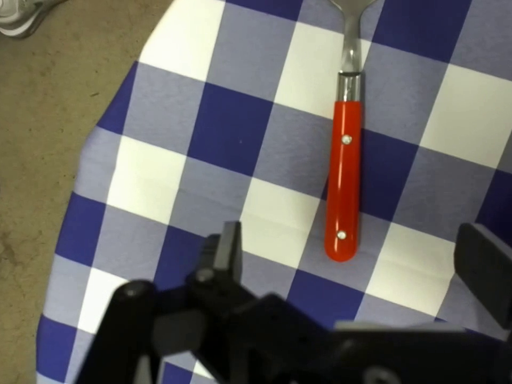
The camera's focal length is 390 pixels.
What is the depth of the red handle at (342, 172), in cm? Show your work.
Physical size ≈ 8.4 cm
Edges: (340, 261), (345, 101)
Size in the image = √((345 − 340)² + (261 − 101)²) = 160 px
Distance from the camera = focal length × physical size ÷ size in the image = 390 × 8.4 ÷ 160 = 20.5 cm
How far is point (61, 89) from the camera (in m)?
0.994
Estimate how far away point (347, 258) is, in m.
0.211
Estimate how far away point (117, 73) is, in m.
0.964
